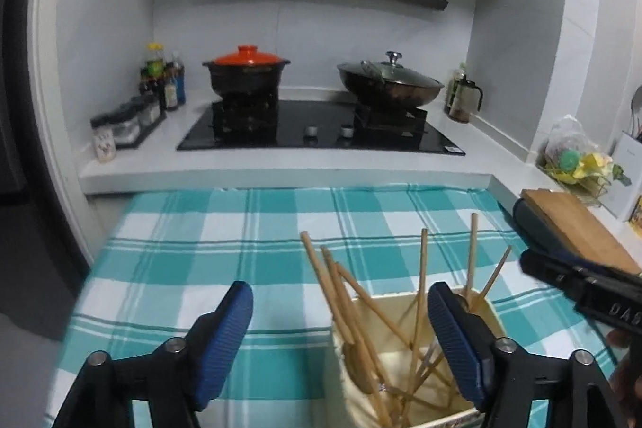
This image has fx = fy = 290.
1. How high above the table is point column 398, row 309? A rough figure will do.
4 inches.
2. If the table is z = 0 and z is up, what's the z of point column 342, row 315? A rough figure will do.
5 inches.
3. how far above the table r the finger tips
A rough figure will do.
9 inches.
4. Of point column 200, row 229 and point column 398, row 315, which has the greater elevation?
Point column 398, row 315.
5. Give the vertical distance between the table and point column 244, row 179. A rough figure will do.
1 inch.
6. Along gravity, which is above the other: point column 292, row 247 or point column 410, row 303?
Point column 410, row 303.
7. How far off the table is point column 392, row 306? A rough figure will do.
4 inches.
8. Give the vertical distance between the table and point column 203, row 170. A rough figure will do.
2 inches.
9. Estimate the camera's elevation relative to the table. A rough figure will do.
13 inches.
